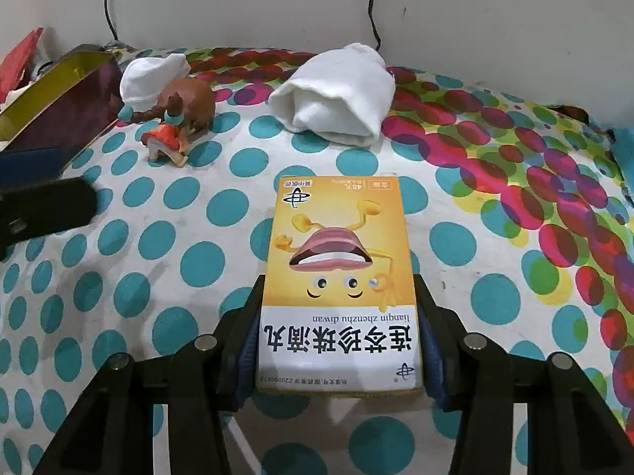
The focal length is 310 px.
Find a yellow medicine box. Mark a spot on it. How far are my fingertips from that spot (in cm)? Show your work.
Where the fingertips would meet: at (341, 289), depth ≈ 12.9 cm
Yellow medicine box: at (340, 280), depth ≈ 9.8 cm
Forward = object depth - fingertip depth = 9.8 - 12.9 = -3.1 cm
Right of the fingertips ≈ -0.1 cm
Down from the fingertips ≈ -1.2 cm
Total distance = √(forward² + right² + down²) = √((-3.1)² + (-0.1)² + (-1.2)²) = 3.3 cm
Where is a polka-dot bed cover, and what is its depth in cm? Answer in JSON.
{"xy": [89, 290], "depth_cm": 12.1}
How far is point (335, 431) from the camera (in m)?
0.090
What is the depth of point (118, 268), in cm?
13.1
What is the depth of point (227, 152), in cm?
18.2
